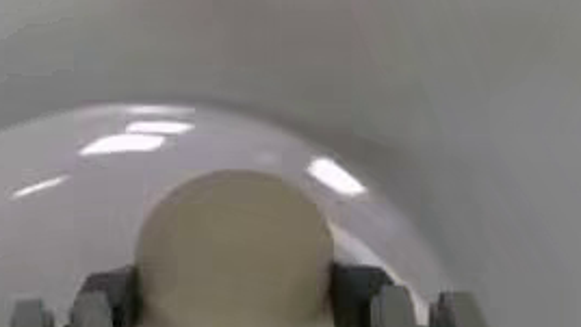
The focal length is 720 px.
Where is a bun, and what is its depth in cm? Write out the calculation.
Location: (233, 260)
Opposite edges: (136, 259), (333, 256)
Apparent span = √((333 − 136)² + (259 − 256)²) = 197 px
Physical span ≈ 6.3 cm
Distance = focal length × physical span / apparent span = 720 × 6.3 / 197 = 23.0 cm
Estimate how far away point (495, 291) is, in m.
0.357
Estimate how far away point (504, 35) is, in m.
0.371
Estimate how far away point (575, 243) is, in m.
0.364
